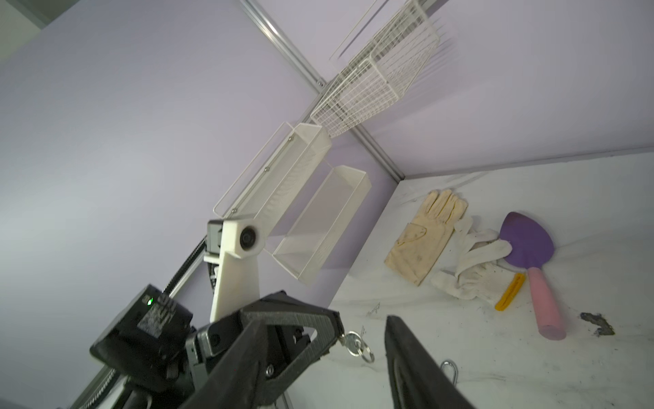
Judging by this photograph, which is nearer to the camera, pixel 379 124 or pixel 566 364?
pixel 566 364

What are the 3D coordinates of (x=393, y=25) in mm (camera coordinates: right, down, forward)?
(134, -307, 435)

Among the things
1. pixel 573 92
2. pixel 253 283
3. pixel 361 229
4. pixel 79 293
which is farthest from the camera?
pixel 361 229

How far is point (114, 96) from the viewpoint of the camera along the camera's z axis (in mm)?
541

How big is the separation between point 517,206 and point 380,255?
33.8cm

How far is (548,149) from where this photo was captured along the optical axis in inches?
18.57

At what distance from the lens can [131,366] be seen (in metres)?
0.197

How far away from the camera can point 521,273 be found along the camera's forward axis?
37.1 centimetres

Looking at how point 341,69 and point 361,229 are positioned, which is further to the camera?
point 361,229

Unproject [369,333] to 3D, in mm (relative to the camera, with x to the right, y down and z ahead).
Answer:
(109, 297, 537)

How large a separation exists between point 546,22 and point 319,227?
1.965 ft

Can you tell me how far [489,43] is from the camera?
396 millimetres

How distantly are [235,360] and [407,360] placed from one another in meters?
0.053

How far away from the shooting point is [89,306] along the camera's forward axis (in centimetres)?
51.9

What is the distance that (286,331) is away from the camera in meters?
0.191

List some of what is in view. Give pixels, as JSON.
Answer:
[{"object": "key", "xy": [348, 338]}]

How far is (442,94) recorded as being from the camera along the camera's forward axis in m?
0.527

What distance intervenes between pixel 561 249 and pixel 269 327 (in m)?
0.455
